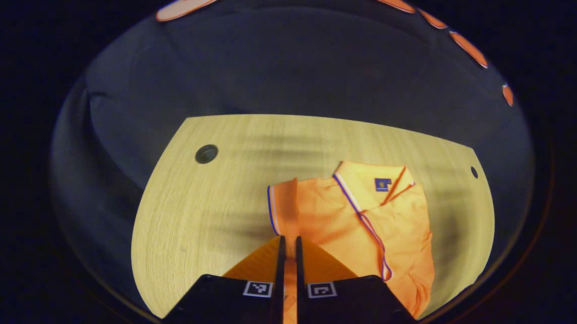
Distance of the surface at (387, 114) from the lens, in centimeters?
about 35.5 cm
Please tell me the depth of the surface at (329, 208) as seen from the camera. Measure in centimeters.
about 25.1 cm
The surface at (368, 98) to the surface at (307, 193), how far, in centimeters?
about 28.9 cm
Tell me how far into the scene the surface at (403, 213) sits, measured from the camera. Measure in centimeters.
about 22.7 cm
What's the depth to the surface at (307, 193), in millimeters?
about 273 mm
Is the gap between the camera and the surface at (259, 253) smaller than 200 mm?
yep
